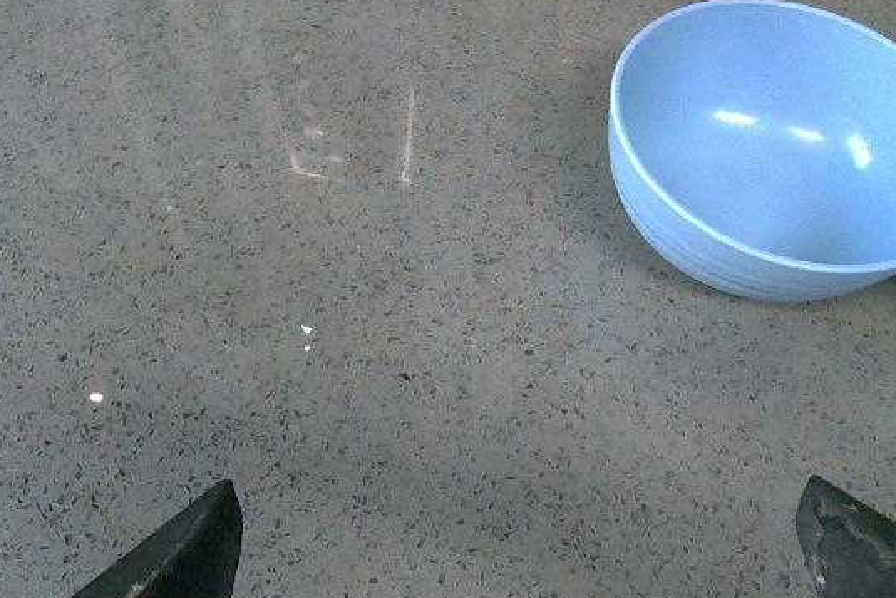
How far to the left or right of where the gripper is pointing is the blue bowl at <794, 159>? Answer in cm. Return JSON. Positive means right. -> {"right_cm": 14}
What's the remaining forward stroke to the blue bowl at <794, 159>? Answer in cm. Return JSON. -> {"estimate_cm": 22}
